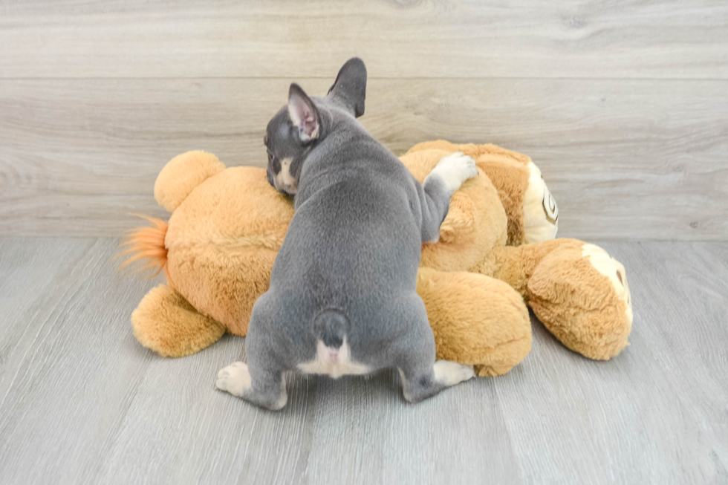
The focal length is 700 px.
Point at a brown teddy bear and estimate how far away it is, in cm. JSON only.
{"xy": [450, 271], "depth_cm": 69.5}
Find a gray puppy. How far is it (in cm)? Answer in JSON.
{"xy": [346, 254], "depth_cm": 56.7}
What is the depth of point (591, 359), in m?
0.682
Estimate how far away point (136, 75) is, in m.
0.798
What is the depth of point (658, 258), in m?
0.852
